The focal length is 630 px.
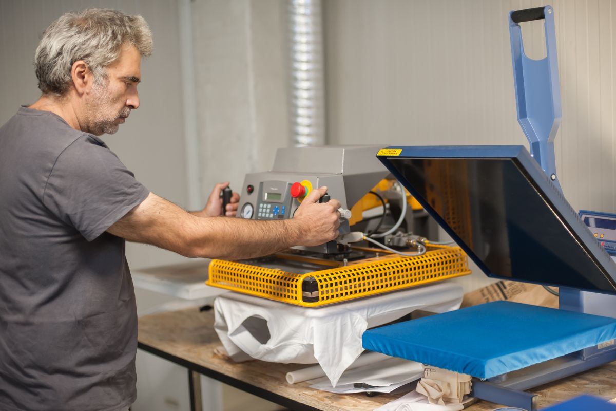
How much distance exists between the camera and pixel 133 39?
1.50m

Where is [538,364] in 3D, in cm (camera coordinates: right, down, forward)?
(55, 38, 151)

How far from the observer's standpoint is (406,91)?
2562 mm

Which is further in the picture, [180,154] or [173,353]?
[180,154]

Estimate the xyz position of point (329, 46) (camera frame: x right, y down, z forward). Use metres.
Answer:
(0.10, -0.73, 2.92)

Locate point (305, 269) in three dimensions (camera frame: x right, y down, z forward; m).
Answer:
(-0.01, 0.17, 1.65)

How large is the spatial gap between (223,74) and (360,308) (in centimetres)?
179

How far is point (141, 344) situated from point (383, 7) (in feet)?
5.37

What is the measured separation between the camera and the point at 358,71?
2.78 m

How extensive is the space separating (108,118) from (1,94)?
71.4 inches

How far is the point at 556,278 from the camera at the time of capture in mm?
1489

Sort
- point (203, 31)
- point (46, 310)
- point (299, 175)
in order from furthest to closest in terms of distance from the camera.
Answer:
point (203, 31) > point (299, 175) > point (46, 310)

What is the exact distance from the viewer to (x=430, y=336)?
4.28ft

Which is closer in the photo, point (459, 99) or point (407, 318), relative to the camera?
point (407, 318)

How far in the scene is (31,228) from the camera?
1.36m

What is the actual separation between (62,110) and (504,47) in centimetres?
147

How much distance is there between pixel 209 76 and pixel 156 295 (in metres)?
1.18

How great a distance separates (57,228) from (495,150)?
3.01 feet

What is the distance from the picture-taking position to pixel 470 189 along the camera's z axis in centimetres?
138

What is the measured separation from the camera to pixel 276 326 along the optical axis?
62.7 inches

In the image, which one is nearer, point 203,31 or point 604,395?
point 604,395

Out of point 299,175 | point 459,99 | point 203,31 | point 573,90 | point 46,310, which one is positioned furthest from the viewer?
point 203,31

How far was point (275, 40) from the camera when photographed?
9.71ft
